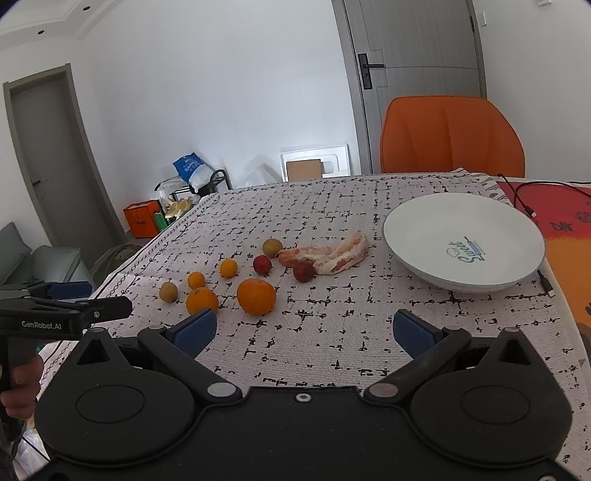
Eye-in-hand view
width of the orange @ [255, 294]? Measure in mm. I'd say 43 millimeters.
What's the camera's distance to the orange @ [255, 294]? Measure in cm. The depth is 27.6 centimeters.
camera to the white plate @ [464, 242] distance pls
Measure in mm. Maybe 312 millimeters.
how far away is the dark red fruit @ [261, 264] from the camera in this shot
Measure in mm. It's 344 millimeters away.
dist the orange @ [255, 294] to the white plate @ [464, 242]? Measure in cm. Estimated: 26.5 centimeters.
